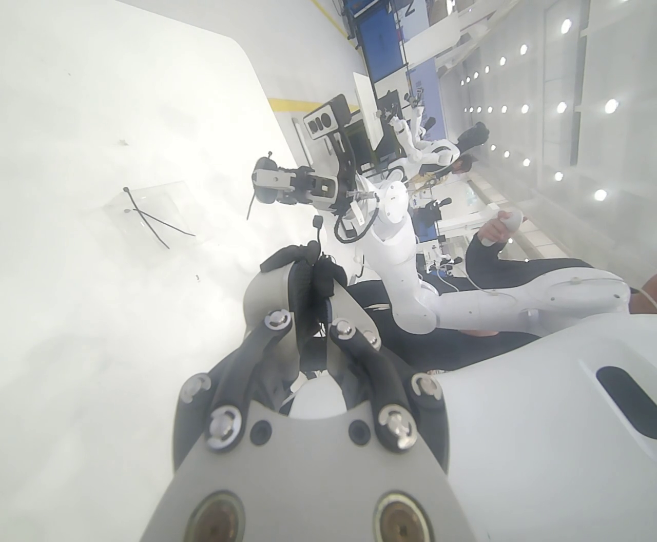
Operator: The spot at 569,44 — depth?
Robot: Approximately 3.76 m.
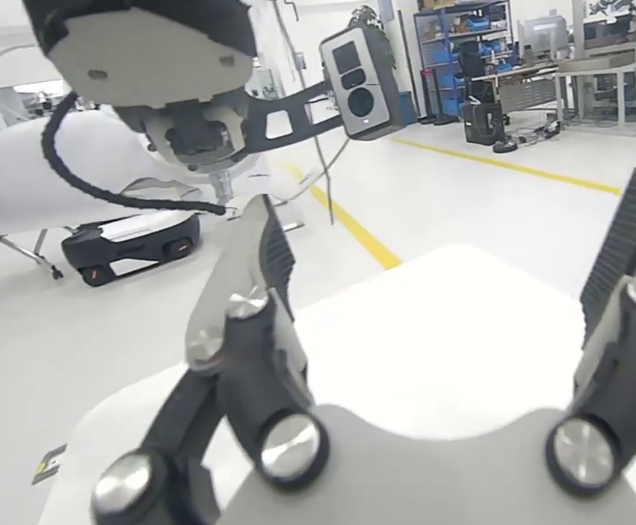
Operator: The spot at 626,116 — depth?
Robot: Approximately 2.91 m.
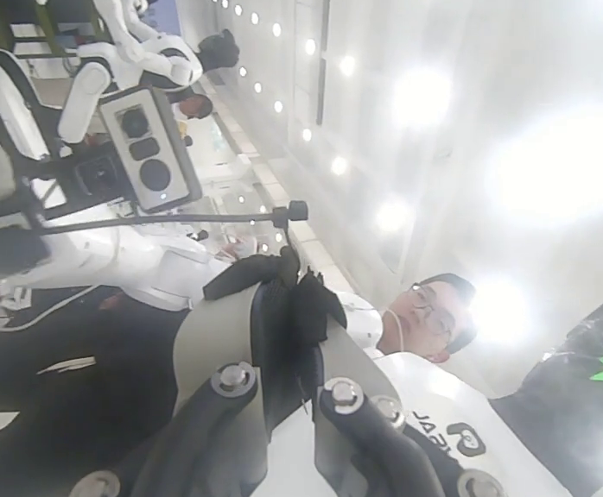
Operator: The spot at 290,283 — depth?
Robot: Approximately 0.12 m.
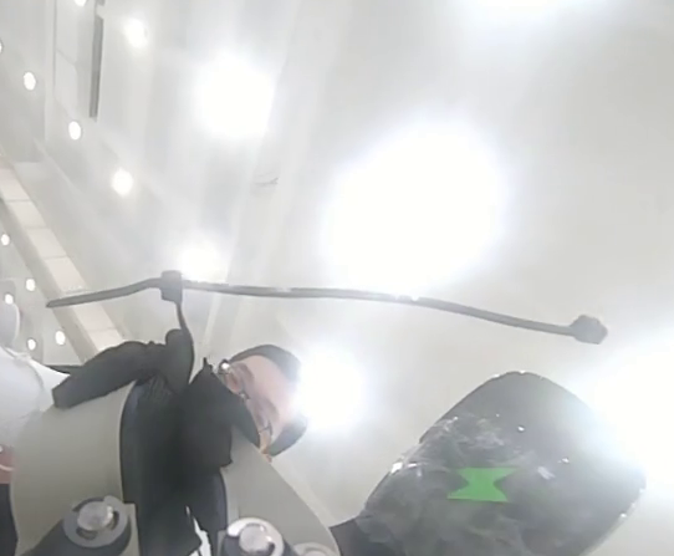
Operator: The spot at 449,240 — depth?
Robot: Approximately 4.06 m.
